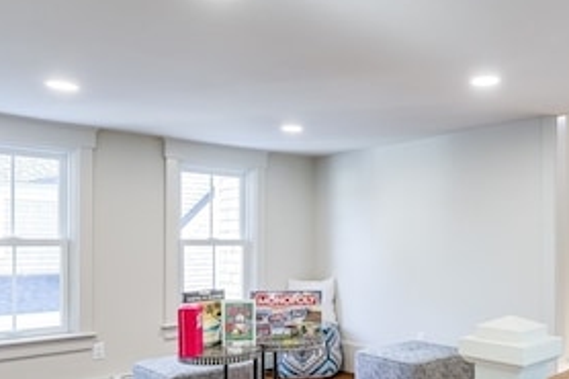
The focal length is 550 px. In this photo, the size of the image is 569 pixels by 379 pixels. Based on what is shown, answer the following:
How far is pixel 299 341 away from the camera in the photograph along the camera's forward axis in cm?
306

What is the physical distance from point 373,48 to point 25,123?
2.98 meters

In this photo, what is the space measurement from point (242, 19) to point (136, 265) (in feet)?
10.1

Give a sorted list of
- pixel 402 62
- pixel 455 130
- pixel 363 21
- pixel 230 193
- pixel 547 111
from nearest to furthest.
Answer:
pixel 363 21 < pixel 402 62 < pixel 547 111 < pixel 455 130 < pixel 230 193

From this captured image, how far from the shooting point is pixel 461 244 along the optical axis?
4.37 metres

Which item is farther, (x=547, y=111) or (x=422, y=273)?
(x=422, y=273)

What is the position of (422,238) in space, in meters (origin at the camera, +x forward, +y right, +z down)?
(4.74, 1.24, 0.44)

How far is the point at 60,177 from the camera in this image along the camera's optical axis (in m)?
4.82

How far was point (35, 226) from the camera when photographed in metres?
4.66

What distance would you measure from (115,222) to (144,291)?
632mm

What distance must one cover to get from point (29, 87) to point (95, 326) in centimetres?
199

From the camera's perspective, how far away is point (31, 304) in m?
4.60

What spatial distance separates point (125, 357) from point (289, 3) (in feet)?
11.9

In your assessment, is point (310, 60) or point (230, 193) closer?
point (310, 60)

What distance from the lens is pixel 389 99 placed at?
11.6ft

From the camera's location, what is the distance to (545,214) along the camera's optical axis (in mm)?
3733

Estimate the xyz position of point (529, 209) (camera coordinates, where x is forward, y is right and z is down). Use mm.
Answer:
(3860, 1842, 147)

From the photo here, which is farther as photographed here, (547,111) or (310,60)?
(547,111)

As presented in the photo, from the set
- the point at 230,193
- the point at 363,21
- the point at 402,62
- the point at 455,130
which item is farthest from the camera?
the point at 230,193

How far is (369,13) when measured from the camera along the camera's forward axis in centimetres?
225

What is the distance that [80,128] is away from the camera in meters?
4.76

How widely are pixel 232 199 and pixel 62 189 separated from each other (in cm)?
149

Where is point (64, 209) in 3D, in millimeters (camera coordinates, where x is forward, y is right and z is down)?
(4793, -1646, 193)
